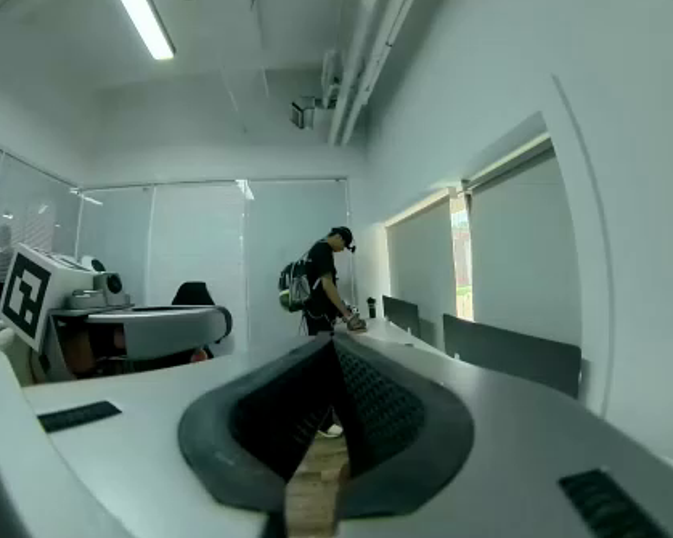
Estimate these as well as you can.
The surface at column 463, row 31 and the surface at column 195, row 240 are two hundred seventy-six centimetres apart.
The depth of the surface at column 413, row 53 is one hundred twenty centimetres.
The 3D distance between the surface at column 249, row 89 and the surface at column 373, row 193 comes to two hundred five centimetres.
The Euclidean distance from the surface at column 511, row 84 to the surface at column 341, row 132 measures two hundred one centimetres.
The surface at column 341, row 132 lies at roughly two hundred thirty-five centimetres from the camera.
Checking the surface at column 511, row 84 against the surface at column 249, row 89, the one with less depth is the surface at column 511, row 84.
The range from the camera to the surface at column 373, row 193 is two hundred forty-seven centimetres.
